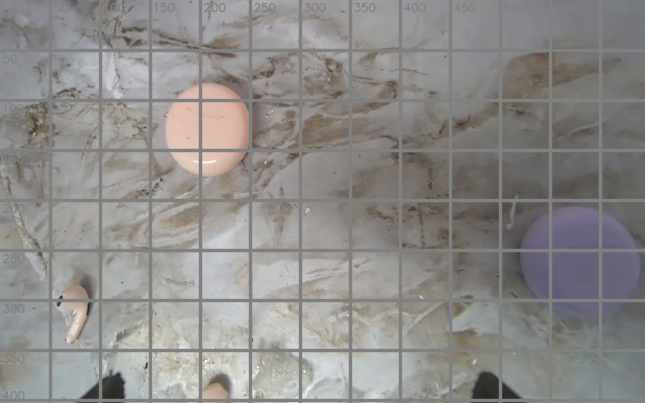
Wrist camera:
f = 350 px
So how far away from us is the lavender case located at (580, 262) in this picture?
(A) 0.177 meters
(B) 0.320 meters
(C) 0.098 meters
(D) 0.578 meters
A

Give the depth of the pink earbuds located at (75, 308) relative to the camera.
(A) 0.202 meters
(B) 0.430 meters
A

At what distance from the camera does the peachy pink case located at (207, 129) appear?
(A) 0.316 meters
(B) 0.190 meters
B

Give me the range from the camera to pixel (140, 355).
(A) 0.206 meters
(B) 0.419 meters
A

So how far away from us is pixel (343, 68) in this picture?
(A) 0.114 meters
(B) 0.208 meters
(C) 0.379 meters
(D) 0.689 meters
B

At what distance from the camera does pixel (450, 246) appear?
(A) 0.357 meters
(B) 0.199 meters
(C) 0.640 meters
B

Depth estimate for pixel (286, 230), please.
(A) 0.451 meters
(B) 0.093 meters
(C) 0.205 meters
C

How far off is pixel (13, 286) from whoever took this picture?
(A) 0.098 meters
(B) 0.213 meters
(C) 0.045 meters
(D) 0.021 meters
B

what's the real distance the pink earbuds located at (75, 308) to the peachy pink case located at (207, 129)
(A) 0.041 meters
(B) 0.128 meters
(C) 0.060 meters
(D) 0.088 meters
B

